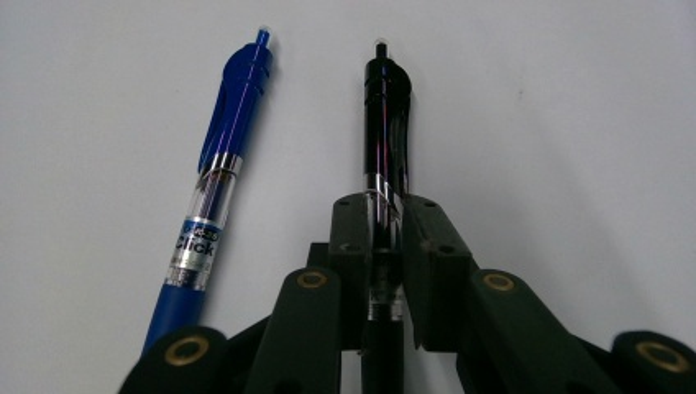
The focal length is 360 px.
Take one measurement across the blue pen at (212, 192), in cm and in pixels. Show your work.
Physical size ≈ 1.0 cm
Endpoints: (196, 188), (229, 197)
Size in the image = √((229 - 196)² + (197 - 188)²) = 34 px
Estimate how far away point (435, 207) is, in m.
0.087
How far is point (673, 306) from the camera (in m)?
0.104
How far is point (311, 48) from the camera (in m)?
0.139
